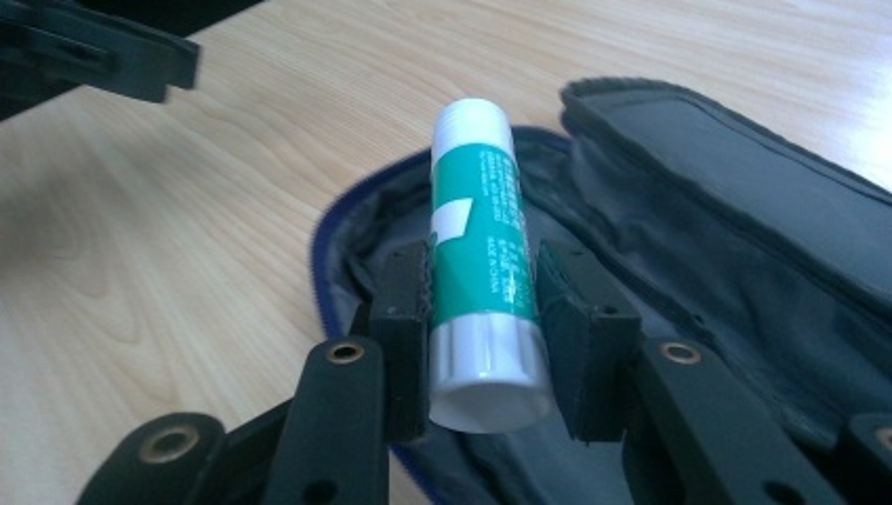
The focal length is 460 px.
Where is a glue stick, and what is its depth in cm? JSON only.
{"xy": [491, 384], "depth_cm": 7.4}
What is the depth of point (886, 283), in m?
0.138
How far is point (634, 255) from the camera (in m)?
0.193
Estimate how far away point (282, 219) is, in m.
0.240
